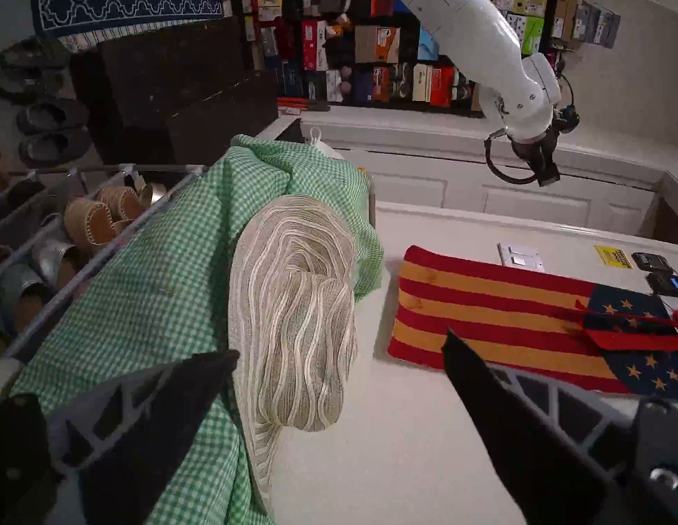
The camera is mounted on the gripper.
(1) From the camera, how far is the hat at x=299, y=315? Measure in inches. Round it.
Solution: I'd estimate 15 inches.
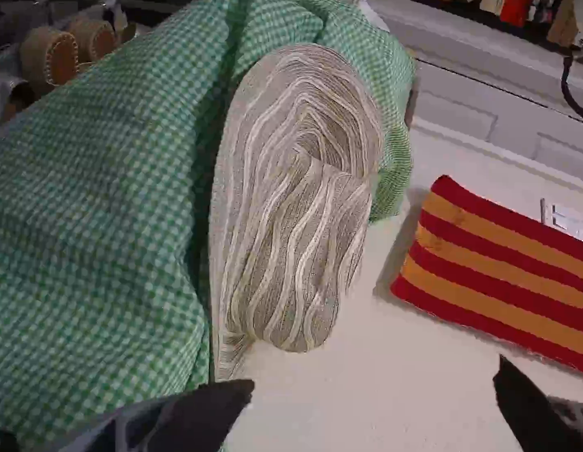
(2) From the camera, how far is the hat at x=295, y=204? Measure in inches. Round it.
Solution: I'd estimate 14 inches.
